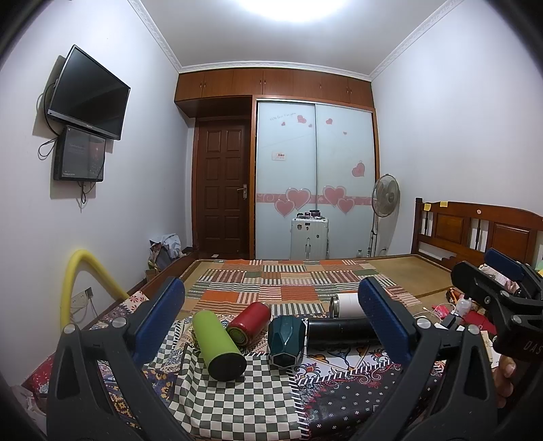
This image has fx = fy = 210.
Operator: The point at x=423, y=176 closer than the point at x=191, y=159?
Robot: Yep
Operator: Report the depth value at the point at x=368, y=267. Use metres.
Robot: Approx. 1.36m
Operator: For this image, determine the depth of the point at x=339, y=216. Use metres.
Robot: Approx. 2.39m
